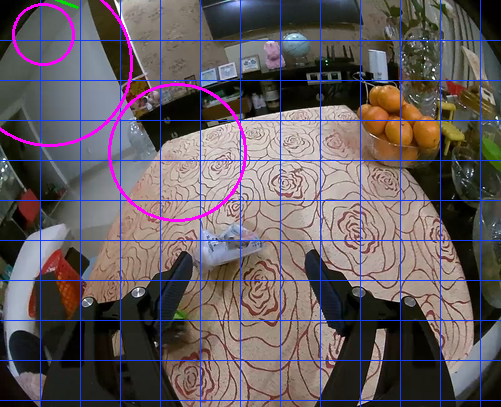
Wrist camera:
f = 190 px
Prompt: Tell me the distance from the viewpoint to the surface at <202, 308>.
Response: Around 0.209 metres

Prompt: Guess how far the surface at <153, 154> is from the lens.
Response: Around 1.711 metres

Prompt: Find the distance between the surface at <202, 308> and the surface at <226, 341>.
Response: Around 0.052 metres

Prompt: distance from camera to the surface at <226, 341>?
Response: Around 0.175 metres

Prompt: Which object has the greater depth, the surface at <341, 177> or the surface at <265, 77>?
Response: The surface at <265, 77>

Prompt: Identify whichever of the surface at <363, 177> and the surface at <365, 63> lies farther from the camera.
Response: The surface at <365, 63>

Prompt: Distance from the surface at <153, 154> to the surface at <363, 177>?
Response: Around 1.891 metres

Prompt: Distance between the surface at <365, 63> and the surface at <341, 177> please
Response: Around 1.335 metres

